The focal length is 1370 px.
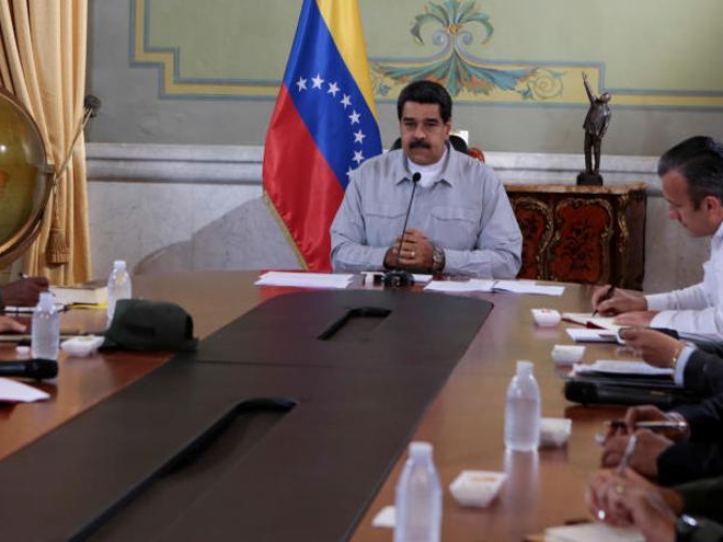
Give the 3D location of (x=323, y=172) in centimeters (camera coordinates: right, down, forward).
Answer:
(-17, -43, 599)

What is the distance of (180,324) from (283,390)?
0.48 meters

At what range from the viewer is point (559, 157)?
21.4ft

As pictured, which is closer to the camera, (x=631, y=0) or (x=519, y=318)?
(x=519, y=318)

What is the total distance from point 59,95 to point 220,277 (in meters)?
2.25

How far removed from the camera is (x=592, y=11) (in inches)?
256

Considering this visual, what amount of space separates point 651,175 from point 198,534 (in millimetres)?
4984

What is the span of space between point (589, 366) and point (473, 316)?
2.73 feet

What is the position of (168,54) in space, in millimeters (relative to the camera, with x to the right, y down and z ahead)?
(-964, -1081, 6797)

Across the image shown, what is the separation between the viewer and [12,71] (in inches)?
248

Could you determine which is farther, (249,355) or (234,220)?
(234,220)

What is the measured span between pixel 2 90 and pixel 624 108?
9.43 feet

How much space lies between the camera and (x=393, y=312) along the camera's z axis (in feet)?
12.5

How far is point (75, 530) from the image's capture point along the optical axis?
71.8 inches

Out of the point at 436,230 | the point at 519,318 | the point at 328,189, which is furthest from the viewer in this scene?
the point at 328,189

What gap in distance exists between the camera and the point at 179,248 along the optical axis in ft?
22.8

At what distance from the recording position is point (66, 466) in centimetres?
213

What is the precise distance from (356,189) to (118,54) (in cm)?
231

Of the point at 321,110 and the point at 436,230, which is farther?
the point at 321,110

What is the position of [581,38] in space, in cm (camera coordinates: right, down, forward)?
(104, -110, 651)

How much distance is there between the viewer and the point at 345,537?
5.92 feet

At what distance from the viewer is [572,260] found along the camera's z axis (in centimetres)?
605

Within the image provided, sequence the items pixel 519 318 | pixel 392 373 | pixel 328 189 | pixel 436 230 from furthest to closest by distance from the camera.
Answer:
pixel 328 189 → pixel 436 230 → pixel 519 318 → pixel 392 373
